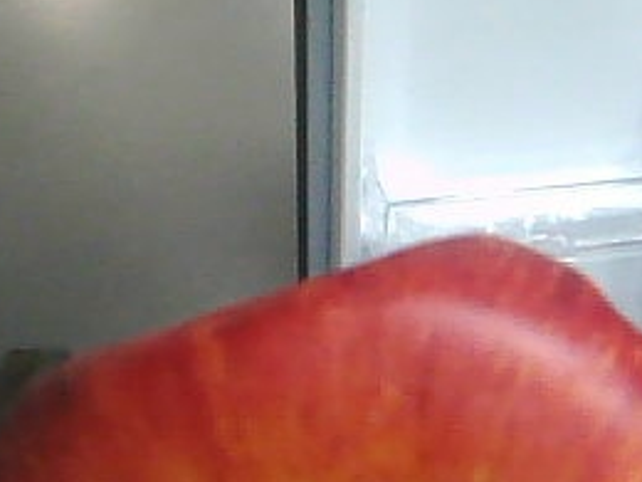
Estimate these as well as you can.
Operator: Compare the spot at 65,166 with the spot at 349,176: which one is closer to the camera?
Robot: the spot at 349,176
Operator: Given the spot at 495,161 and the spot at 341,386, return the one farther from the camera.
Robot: the spot at 495,161
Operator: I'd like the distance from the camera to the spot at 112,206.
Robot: approximately 202.7cm
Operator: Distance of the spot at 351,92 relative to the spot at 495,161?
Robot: approximately 15.5cm
